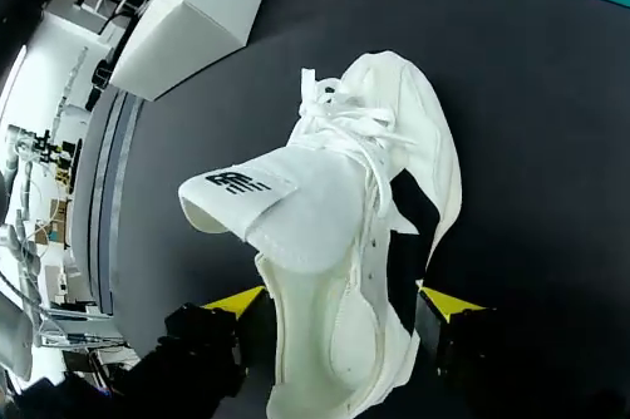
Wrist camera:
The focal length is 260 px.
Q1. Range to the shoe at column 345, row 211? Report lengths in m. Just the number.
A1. 0.103

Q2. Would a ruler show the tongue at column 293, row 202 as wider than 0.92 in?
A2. Yes.

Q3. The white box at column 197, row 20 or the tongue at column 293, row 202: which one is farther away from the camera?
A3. white box

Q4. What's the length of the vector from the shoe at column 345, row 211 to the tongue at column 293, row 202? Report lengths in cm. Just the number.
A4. 2.3

